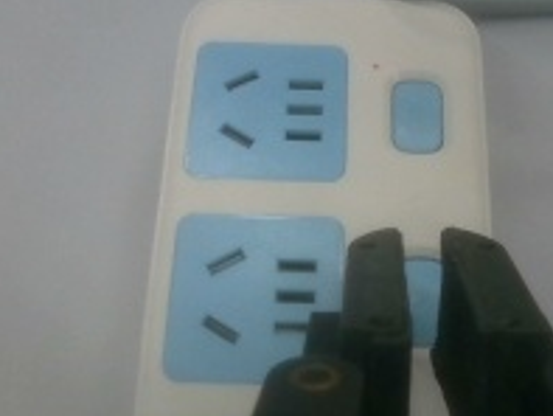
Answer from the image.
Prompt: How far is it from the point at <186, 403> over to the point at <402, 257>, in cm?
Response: 5.4 centimeters

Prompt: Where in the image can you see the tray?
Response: I can't spot any tray.

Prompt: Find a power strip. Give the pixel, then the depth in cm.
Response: <315, 223>, 12.7 centimeters

